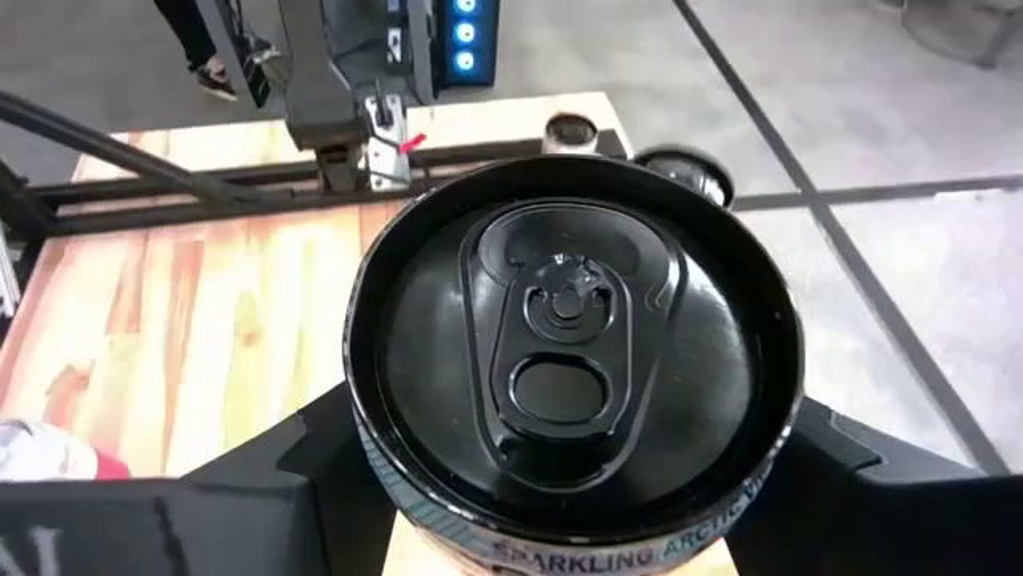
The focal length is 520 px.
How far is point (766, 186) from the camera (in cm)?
192.8
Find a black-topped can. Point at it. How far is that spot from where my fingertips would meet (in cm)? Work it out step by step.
Where the fingertips would meet: at (558, 371), depth ≈ 10.9 cm
Black-topped can: at (573, 343), depth ≈ 7.7 cm
Ahead = object depth - fingertip depth = 7.7 - 10.9 = -3.2 cm
Right of the fingertips ≈ -0.1 cm
Down from the fingertips ≈ -1.0 cm
Distance = √(ahead² + right² + down²) = √((-3.2)² + (-0.1)² + (-1.0)²) = 3.4 cm
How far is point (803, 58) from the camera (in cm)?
242.7
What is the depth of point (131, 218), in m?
0.635
